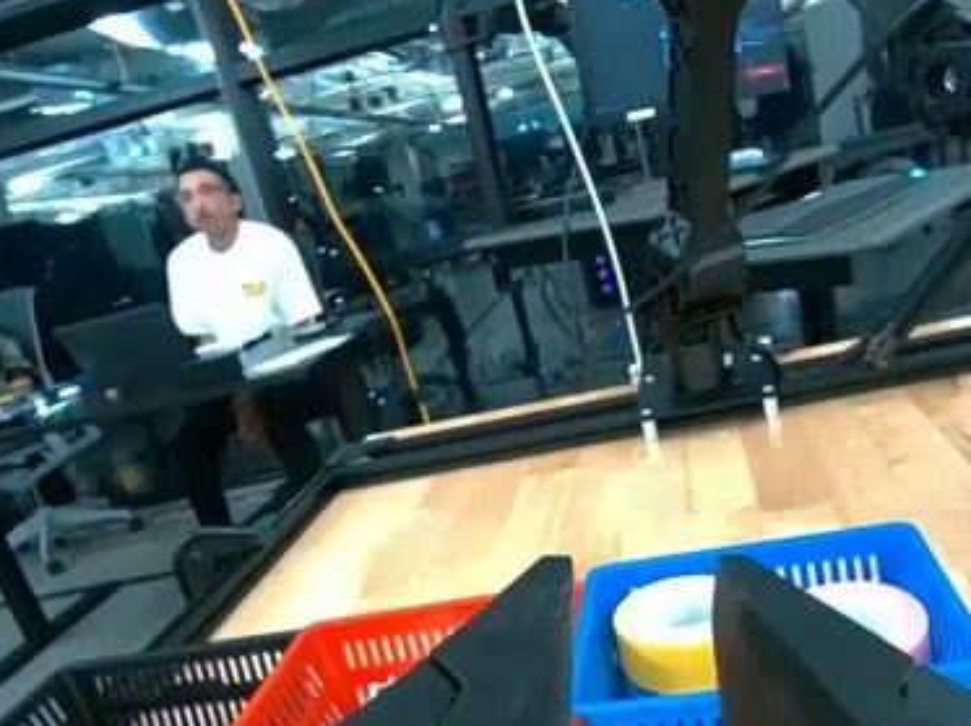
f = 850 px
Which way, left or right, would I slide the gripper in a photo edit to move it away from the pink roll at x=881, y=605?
Left.
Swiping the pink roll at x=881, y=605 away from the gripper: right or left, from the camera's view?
Right.
